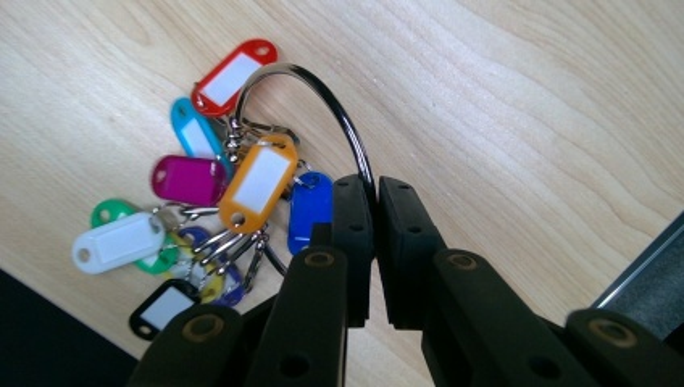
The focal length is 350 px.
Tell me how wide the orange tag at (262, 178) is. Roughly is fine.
2 cm.
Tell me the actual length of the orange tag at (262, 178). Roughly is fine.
5 cm.
